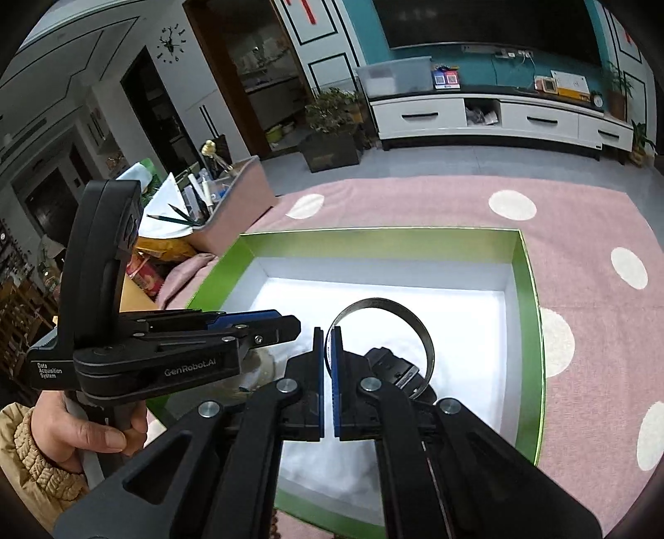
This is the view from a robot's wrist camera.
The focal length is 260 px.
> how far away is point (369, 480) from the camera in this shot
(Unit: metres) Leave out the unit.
0.130
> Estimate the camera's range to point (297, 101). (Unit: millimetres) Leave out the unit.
3091
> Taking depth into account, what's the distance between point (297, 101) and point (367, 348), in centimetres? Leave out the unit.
384.0
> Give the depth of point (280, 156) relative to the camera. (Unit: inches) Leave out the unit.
94.1
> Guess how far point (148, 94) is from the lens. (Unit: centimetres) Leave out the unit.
246.7
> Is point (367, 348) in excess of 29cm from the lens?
No.
